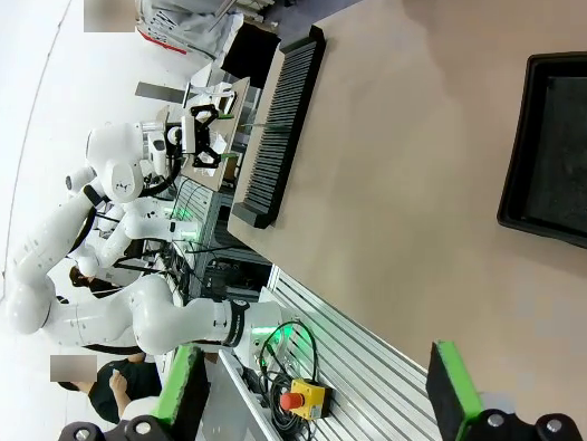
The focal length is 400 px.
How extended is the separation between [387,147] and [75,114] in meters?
4.818

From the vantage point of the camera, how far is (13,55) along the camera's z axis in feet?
12.056

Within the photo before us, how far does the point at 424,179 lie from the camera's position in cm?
51.6

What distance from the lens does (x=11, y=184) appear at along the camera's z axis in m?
4.128

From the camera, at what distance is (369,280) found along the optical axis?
573 millimetres

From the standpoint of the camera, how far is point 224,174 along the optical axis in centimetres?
205.3

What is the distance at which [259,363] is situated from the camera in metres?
1.031

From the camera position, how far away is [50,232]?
881 millimetres

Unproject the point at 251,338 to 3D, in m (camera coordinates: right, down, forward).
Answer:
(-0.111, 0.309, 1.017)

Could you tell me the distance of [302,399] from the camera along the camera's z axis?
31.64 inches

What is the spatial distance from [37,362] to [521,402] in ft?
15.138

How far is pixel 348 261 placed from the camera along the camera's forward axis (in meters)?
0.630

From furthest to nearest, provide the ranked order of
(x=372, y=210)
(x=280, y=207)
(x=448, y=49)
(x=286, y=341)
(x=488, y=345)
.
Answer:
(x=286, y=341) → (x=280, y=207) → (x=372, y=210) → (x=448, y=49) → (x=488, y=345)

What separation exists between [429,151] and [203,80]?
3.834 m

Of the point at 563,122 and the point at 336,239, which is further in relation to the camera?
the point at 336,239

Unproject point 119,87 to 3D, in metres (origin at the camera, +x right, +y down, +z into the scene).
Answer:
(-2.154, -1.660, 4.483)

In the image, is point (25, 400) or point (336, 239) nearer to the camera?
point (336, 239)

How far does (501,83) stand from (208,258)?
72.52 inches

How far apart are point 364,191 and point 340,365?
408 mm

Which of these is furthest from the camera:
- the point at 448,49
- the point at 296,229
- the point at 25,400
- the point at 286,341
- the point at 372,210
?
the point at 25,400

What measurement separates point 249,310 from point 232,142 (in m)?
1.123

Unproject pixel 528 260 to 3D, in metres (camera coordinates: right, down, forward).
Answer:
(0.236, 0.039, 0.355)

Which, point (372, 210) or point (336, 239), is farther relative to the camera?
point (336, 239)
